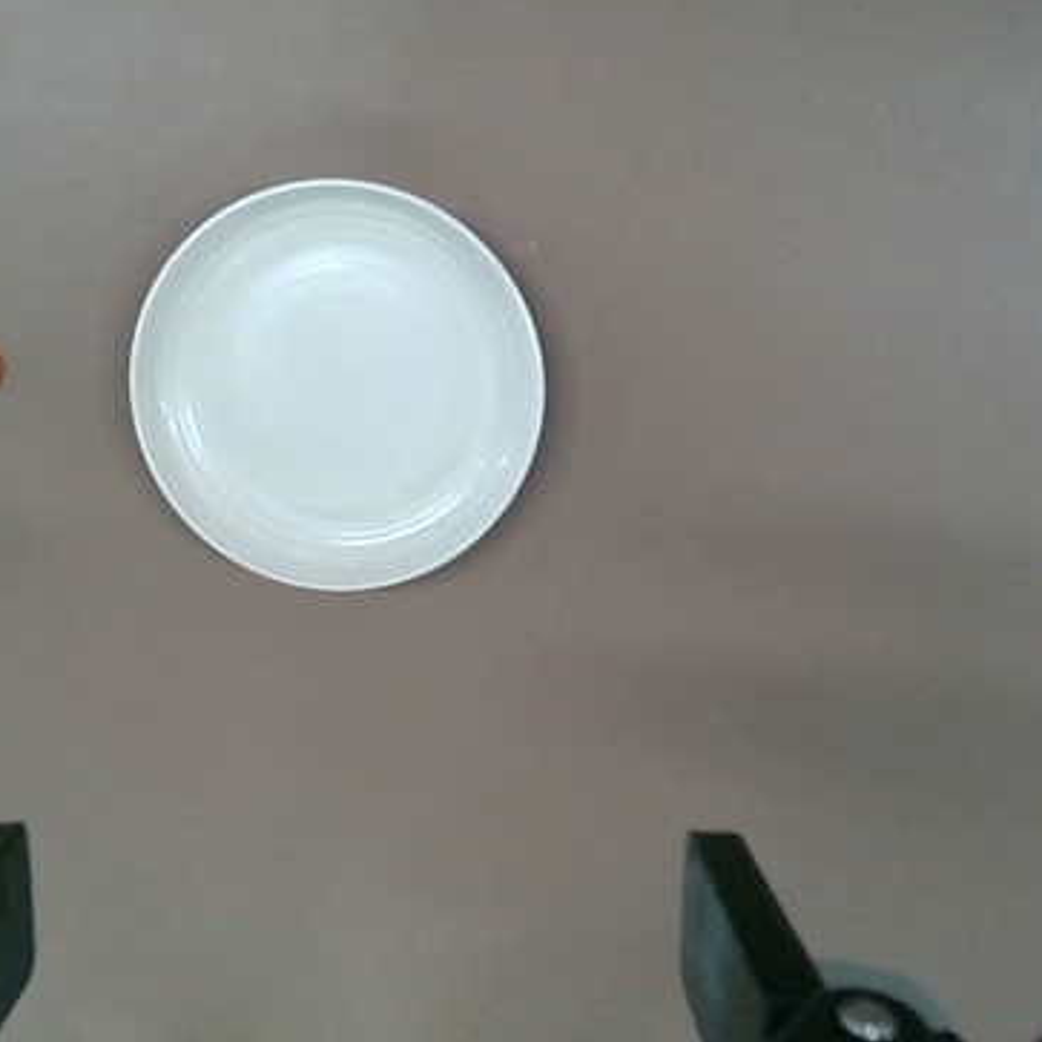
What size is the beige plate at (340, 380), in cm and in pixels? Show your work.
Actual span: about 20.1 cm
Edges: (130, 384), (543, 384)
Apparent span = 543 - 130 = 413 px
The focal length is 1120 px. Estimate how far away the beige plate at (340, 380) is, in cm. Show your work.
Distance from the camera = focal length * actual span / apparent span = 1120 * 20.1 / 413 = 54.5 cm
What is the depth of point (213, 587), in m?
0.578
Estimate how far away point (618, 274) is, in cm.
53.6
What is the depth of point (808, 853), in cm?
58.9
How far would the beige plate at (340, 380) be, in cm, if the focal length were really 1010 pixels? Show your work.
Distance from the camera = focal length * actual span / apparent span = 1010 * 20.1 / 413 = 49.2 cm
